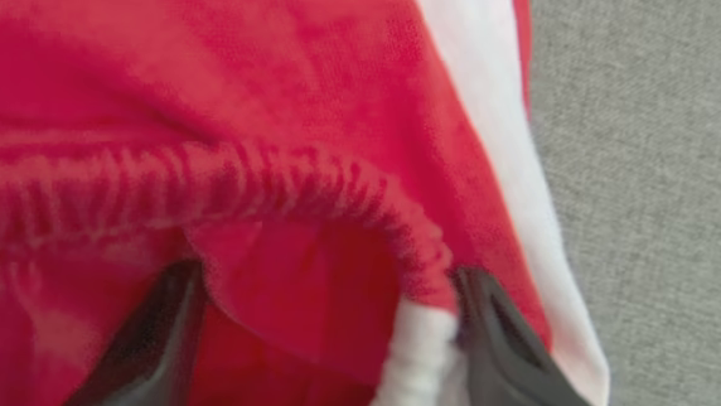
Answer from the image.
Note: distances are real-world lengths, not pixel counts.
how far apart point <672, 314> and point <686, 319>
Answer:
It's about 0.4 cm.
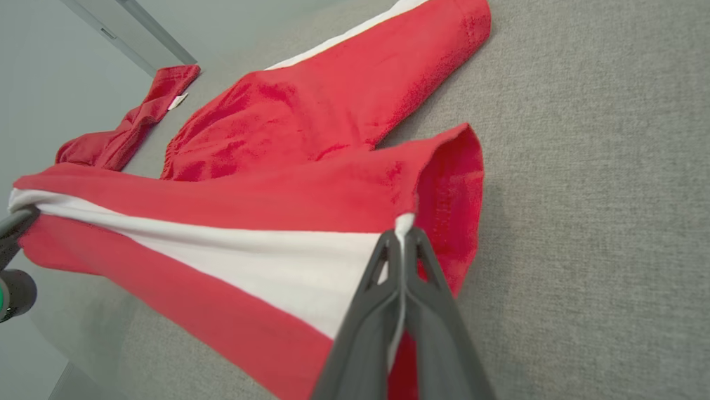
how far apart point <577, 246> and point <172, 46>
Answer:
It's about 123.5 cm.
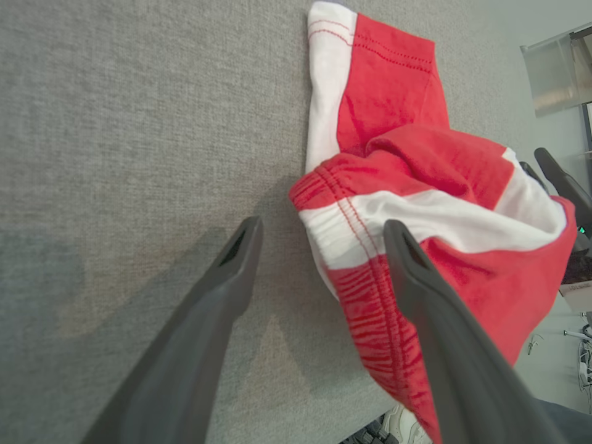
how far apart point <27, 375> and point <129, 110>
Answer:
It's about 8.6 cm.
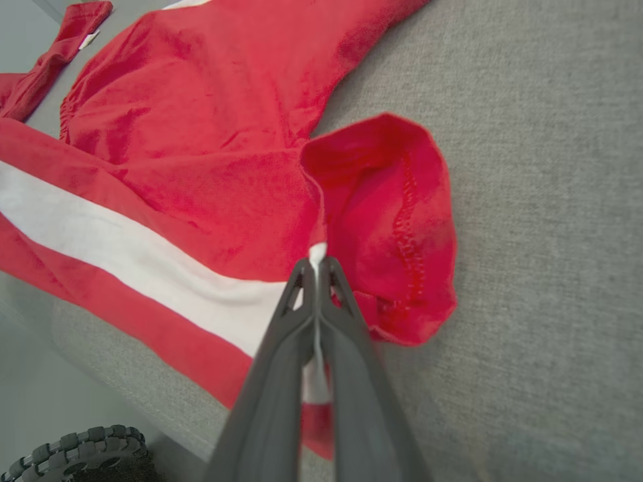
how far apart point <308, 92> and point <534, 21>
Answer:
It's about 9.4 cm.
